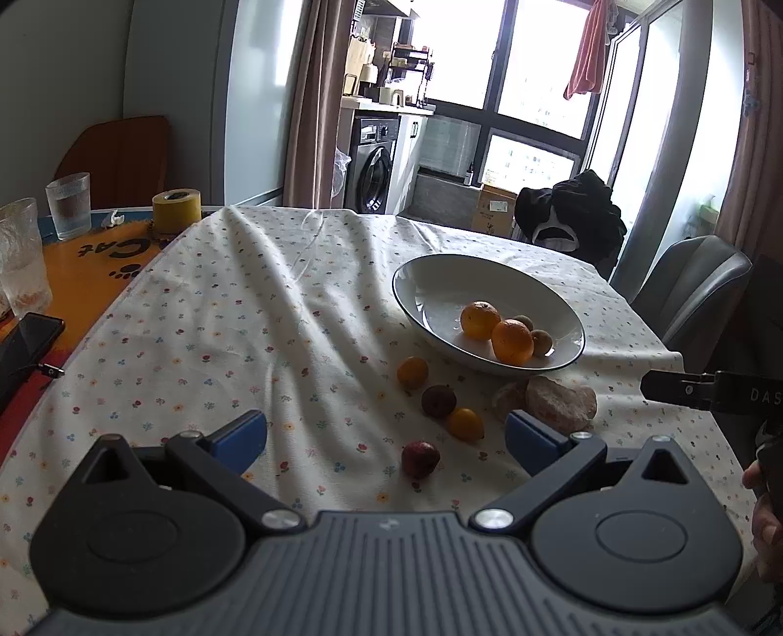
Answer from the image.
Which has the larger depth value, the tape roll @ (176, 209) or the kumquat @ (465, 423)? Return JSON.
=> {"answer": "tape roll"}
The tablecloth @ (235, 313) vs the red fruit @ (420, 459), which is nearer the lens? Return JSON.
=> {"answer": "red fruit"}
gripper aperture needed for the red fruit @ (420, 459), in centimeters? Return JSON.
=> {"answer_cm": 2.4}
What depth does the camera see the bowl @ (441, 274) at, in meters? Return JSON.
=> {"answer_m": 0.411}
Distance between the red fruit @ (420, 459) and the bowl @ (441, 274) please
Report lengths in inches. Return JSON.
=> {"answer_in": 9.6}
